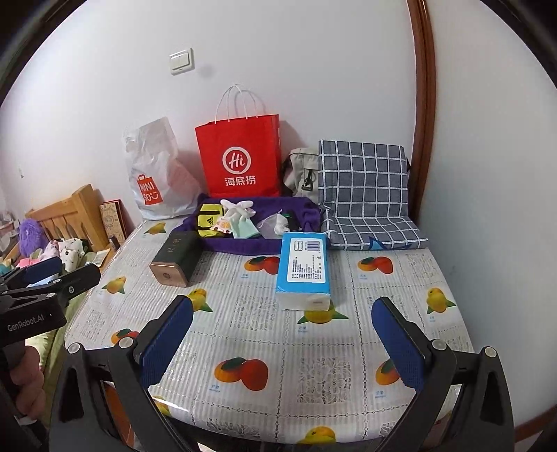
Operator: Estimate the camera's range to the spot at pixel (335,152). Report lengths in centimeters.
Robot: Roughly 51.7 centimeters.
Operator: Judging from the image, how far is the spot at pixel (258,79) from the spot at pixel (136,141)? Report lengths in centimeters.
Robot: Estimated: 41.3 centimeters.
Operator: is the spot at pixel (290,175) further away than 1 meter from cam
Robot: No.
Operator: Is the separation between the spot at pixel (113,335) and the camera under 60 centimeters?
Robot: Yes.
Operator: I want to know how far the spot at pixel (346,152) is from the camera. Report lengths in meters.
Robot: Maybe 0.520 meters.
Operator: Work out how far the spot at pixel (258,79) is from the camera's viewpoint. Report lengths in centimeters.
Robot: Maybe 53.7 centimeters.
